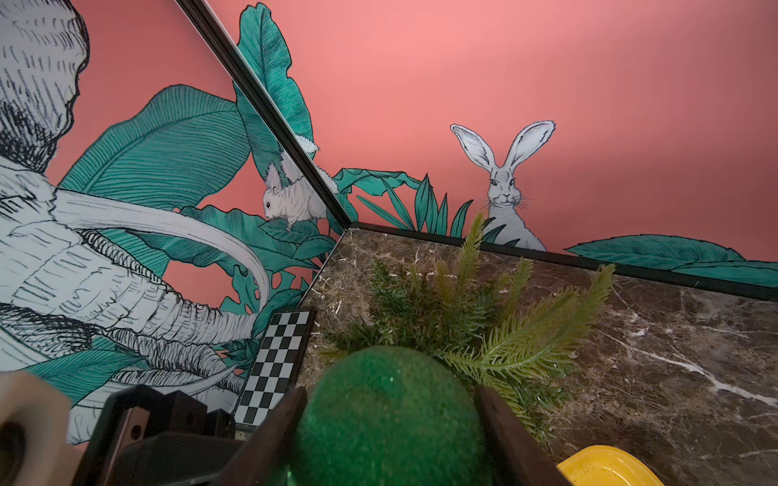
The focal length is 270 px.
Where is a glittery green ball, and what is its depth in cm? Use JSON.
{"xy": [390, 424], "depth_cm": 6.7}
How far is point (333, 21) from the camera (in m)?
0.46
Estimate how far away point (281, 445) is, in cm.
6.5
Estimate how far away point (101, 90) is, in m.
0.47
